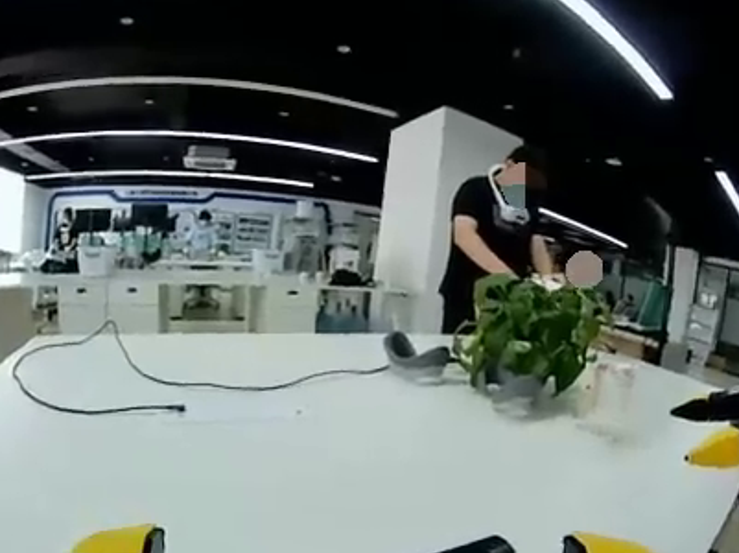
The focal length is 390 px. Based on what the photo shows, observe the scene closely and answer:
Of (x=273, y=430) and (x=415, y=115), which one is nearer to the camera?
(x=273, y=430)

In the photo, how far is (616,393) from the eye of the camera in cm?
61.0

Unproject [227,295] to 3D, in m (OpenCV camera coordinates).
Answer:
(-1.717, 0.197, 4.507)

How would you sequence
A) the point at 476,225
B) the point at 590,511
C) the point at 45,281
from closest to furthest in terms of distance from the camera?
the point at 590,511, the point at 476,225, the point at 45,281

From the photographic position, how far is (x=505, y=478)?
46.0 cm

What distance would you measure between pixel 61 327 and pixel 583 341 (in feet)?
9.248

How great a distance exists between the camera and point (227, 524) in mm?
315

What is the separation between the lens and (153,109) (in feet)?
11.608

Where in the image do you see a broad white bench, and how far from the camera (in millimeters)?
(257, 478), 409 millimeters

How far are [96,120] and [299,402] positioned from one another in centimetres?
466.3

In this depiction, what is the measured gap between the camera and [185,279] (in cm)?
262.0

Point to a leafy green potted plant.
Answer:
[537,332]

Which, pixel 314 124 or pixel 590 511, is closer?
pixel 590 511

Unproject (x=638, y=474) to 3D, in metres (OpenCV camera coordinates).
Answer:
(0.443, 0.299, 0.459)

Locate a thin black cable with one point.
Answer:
(157,384)

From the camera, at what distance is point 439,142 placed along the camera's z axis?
3.111 m

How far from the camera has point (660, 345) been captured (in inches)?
61.06

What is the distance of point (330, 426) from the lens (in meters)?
0.579

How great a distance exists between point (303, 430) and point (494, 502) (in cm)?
30.5

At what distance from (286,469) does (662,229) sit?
2097mm
